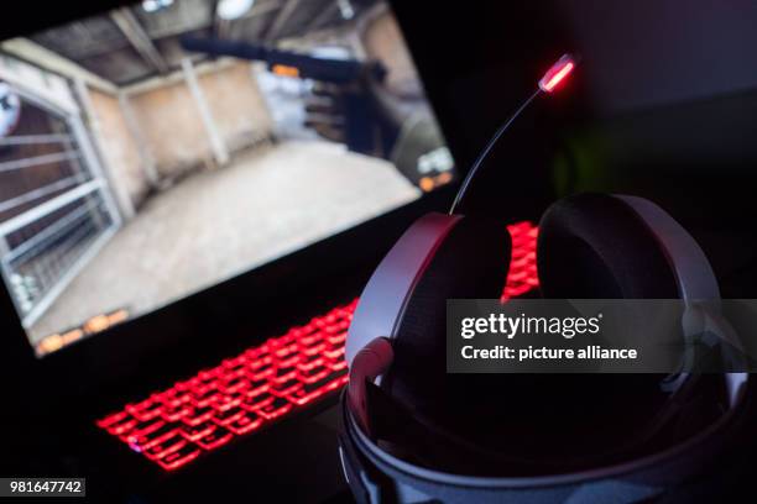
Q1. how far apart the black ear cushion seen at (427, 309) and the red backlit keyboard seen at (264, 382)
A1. 216 mm

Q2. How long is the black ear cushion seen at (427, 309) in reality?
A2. 93 mm

